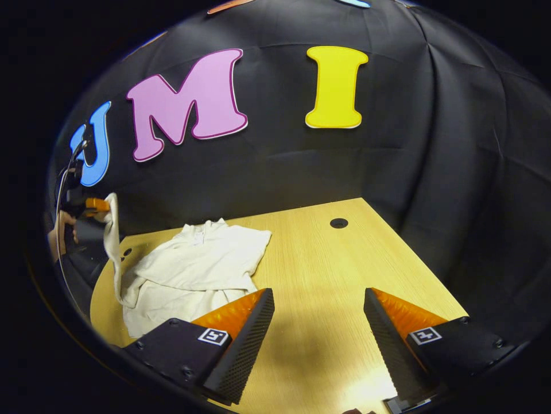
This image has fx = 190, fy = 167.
Query: Please tell me the depth of the garment at (197, 269) as seen from the camera. Give it in cm. A rough figure will do.
Result: 45
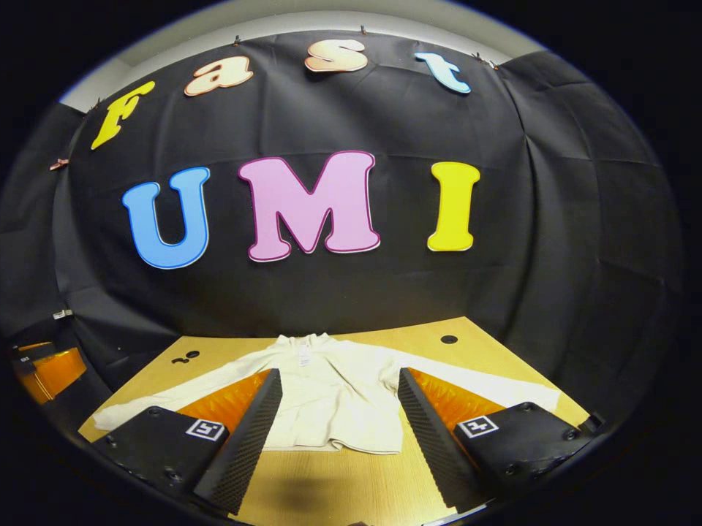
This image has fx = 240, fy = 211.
Query: Please tell me the depth of the cream long-sleeved garment at (328, 402) as seen from the camera. Give it in cm. A rough figure will do.
Result: 44
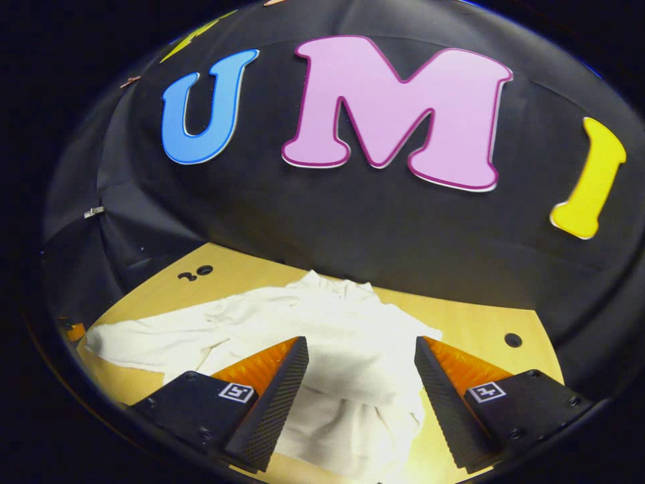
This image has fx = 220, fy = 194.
Query: Please tell me the depth of the garment at (334, 336) as seen from the camera. Give it in cm. A rough figure will do.
Result: 39
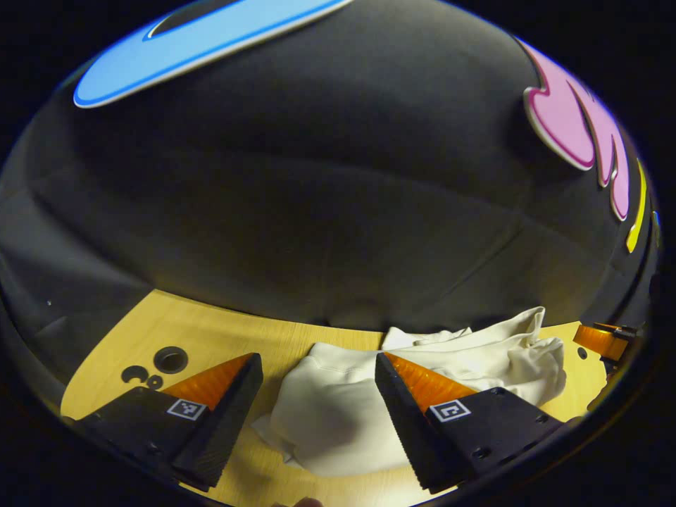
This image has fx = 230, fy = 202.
Query: Please tell me the depth of the wooden table at (202, 337) as seen from the camera. Give it in cm. A rough figure will do.
Result: 26
